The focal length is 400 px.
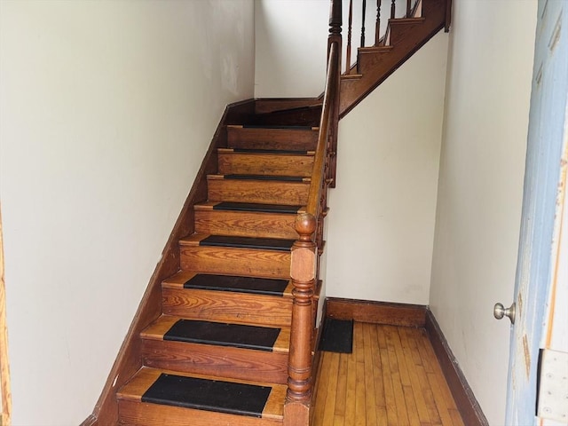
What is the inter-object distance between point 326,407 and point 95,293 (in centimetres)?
134

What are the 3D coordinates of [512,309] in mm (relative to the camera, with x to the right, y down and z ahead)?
(537, 226, 930)

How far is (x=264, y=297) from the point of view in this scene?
223 cm

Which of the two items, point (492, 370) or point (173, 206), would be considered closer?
point (492, 370)

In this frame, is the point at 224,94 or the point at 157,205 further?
the point at 224,94

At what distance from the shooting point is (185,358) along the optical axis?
6.79 ft

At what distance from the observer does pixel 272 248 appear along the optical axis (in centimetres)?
245

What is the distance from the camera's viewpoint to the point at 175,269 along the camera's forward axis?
2.46 meters

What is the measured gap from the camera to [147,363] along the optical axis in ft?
6.89

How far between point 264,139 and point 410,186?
1.26 meters

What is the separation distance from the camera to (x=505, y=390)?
4.97ft

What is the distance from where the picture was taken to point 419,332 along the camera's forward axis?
3.12 metres

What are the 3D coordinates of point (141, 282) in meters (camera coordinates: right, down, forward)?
(-0.76, 0.37, 2.10)

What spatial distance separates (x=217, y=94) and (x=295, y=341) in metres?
2.15

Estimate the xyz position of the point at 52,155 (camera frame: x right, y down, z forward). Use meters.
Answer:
(-0.82, -0.20, 1.41)

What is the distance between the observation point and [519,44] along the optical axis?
5.03 feet

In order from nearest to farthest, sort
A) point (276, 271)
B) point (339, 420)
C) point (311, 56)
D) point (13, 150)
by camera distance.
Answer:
1. point (13, 150)
2. point (339, 420)
3. point (276, 271)
4. point (311, 56)

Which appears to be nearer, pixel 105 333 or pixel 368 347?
pixel 105 333

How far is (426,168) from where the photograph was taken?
10.1 ft

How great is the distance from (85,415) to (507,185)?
1.99 metres

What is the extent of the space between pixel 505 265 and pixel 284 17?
3.48 meters

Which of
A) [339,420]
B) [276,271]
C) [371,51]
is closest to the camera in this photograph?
[339,420]

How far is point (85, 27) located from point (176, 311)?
4.99 ft
